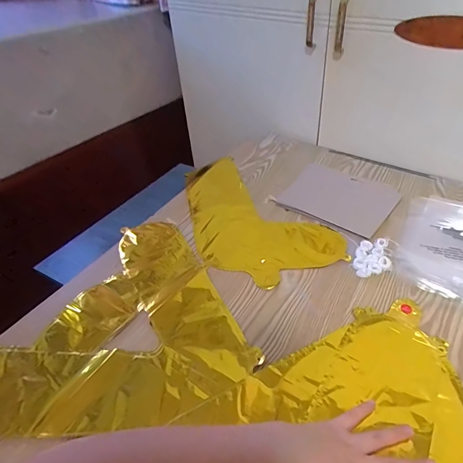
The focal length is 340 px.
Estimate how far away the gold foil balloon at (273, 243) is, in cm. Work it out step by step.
Opposite edges: (190, 174), (325, 267)
Physical size: about 31.8 cm
Apparent size = sqrt((325 - 190)^2 + (267 - 174)^2) = 164 px
Depth = focal length * physical size / apparent size = 340 * 31.8 / 164 = 65.9 cm
